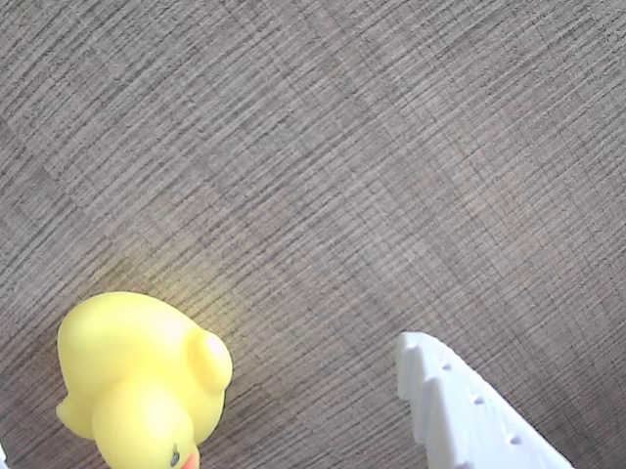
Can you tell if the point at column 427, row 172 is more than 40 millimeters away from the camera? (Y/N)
Y.

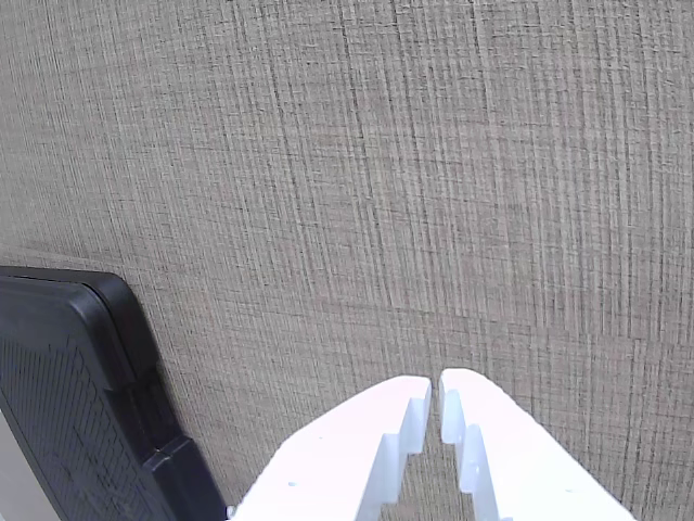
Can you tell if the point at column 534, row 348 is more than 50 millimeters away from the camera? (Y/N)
Y.

